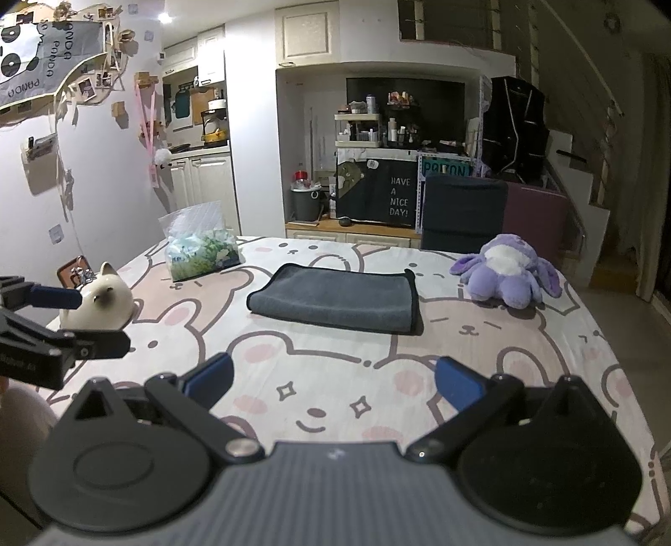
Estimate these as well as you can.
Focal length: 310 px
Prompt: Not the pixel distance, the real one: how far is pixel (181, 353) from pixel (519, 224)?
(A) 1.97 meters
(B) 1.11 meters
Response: (A)

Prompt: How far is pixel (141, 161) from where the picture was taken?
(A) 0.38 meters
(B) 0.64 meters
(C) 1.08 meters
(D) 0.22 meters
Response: (C)

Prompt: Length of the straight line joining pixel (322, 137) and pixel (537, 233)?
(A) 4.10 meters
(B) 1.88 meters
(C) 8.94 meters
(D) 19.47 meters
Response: (B)

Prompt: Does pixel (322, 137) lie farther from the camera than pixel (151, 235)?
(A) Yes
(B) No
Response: (A)

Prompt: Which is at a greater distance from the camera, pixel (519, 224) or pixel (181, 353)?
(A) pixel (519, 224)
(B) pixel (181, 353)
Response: (A)

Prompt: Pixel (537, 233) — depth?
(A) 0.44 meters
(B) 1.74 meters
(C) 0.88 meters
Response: (B)

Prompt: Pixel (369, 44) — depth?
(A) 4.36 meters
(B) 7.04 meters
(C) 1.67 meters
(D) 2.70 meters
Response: (C)

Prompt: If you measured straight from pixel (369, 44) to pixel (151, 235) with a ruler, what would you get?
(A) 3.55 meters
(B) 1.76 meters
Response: (B)

